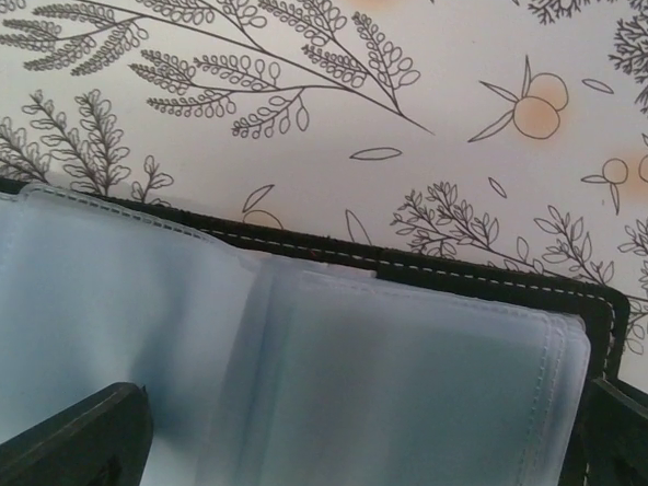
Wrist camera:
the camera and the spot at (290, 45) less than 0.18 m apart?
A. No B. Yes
B

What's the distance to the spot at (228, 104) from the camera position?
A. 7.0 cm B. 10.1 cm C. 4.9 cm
B

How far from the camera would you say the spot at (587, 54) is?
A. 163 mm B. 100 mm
B

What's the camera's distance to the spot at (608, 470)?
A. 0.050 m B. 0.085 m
B

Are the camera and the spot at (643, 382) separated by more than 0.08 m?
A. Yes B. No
A

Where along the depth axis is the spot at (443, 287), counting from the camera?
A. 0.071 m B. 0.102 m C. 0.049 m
B

